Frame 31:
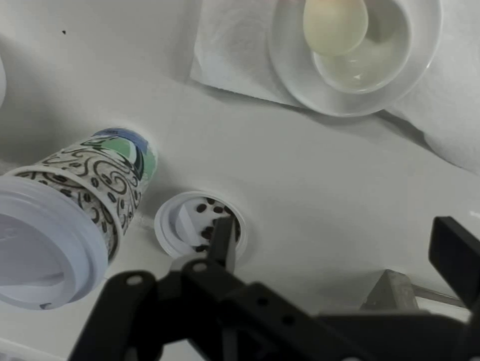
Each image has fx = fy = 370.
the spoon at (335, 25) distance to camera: 20.4 centimetres
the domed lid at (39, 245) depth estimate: 21.7 centimetres
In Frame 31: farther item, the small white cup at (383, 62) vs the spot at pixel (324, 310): the spot at pixel (324, 310)
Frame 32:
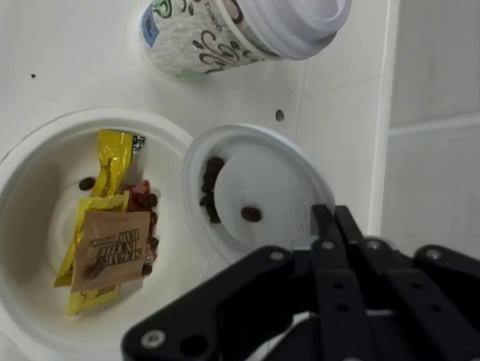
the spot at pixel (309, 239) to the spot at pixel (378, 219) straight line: 21.9 centimetres
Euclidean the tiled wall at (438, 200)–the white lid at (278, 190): 18.4 centimetres
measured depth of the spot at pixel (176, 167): 27.0 centimetres
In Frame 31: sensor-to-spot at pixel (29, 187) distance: 21.4 centimetres
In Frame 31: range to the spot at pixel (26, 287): 23.7 centimetres
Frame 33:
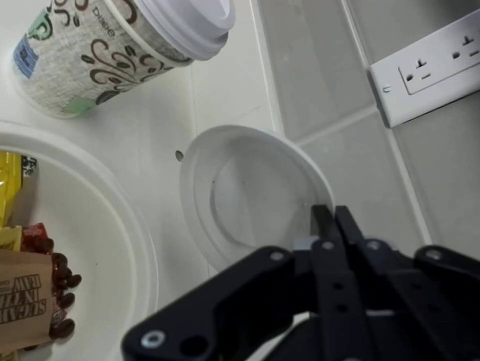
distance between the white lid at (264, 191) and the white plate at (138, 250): 10.2 centimetres
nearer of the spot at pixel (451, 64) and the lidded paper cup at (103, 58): the lidded paper cup at (103, 58)
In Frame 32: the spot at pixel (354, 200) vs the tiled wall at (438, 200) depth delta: 5.0 centimetres
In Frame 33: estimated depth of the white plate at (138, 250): 24.3 centimetres
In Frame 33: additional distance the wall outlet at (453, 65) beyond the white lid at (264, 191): 10.0 centimetres
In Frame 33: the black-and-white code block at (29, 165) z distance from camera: 20.8 centimetres
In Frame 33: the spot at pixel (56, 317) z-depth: 22.4 centimetres
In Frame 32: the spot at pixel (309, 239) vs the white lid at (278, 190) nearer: the spot at pixel (309, 239)
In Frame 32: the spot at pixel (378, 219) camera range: 33.3 centimetres
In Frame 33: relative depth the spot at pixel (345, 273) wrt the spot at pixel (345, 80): -25.5 centimetres
